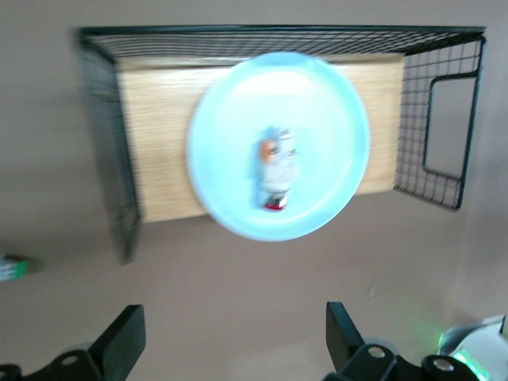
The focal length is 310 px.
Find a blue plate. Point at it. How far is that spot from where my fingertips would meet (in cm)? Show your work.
Where the fingertips would meet: at (237, 310), depth ~ 16.4 cm
Blue plate: at (291, 90), depth ~ 30.2 cm
Ahead = object depth - fingertip depth = 30.2 - 16.4 = 13.8 cm
Right of the fingertips ~ 4.5 cm
Down from the fingertips ~ -16.4 cm
Straight-line distance = sqrt(ahead**2 + right**2 + down**2) = sqrt(13.8**2 + 4.5**2 + (-16.4)**2) = 21.9 cm
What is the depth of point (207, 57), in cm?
28.1
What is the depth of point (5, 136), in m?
0.393
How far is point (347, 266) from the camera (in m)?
0.584
